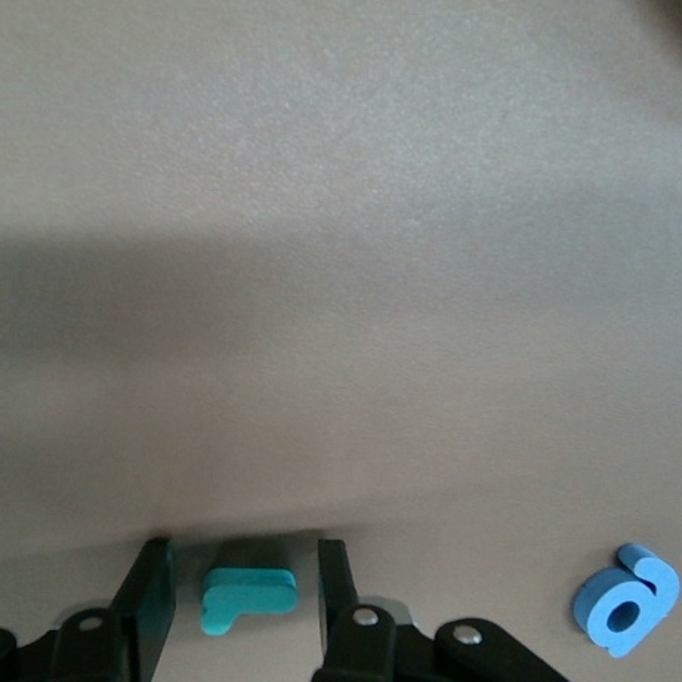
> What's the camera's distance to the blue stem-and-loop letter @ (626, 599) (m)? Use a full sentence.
Seen from the camera, the blue stem-and-loop letter @ (626, 599) lies at a depth of 0.175 metres.
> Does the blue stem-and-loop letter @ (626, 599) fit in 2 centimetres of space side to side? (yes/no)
no
